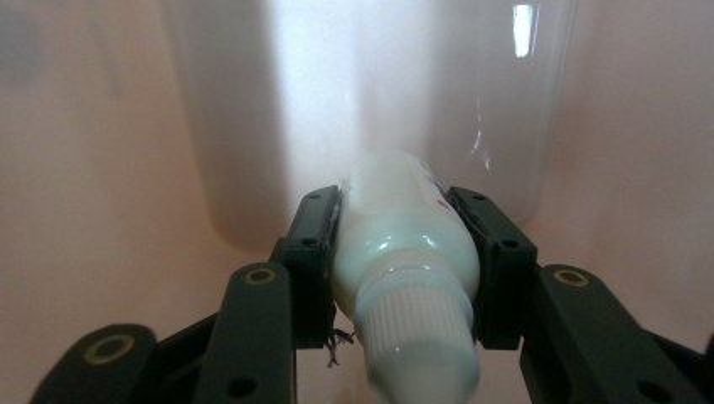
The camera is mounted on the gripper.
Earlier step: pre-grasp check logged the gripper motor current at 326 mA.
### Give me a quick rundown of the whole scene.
A black two-jaw gripper is holding a small white bottle with a ribbed cap, which points toward the camera. Behind it is a pale, smooth surface with a glossy, translucent-looking panel that catches bright reflections. A bit of dark, frayed material hangs by the left jaw.

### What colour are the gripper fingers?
The gripper fingers are black.

### Which one's further back, the white tube at x=404, y=244 or the spot at x=448, y=118? Reply in plain English.
The more distant is the spot at x=448, y=118.

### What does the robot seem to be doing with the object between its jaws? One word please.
Grasping

### What's nearer the camera in this picture, the spot at x=529, y=300 or the spot at x=450, y=123? Reply in plain English.
The spot at x=529, y=300 is closer.

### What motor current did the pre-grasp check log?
326 mA

### From where this photo was taken, how far away is the spot at x=534, y=175? In inches, please. No need to be exact. Reply in plain English.
6 in.

